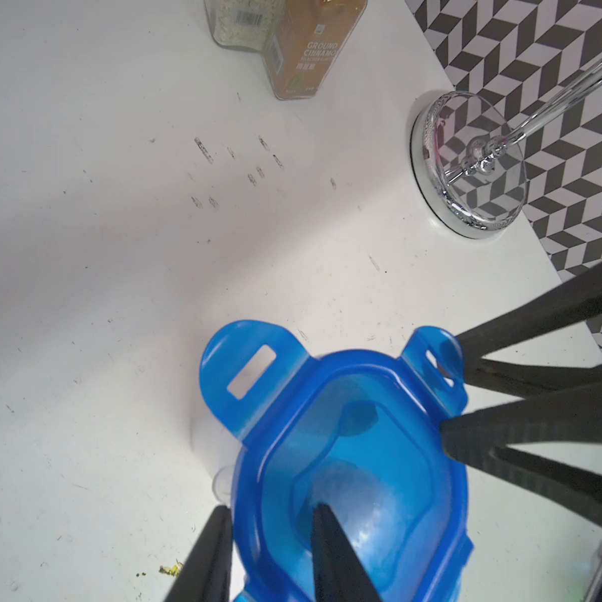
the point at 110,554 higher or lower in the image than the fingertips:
lower
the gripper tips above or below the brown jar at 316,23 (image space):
below
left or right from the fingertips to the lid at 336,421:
right
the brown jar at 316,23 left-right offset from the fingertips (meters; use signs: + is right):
0.041
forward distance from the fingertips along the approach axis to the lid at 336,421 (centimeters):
2.4
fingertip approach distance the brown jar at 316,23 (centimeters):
23.8
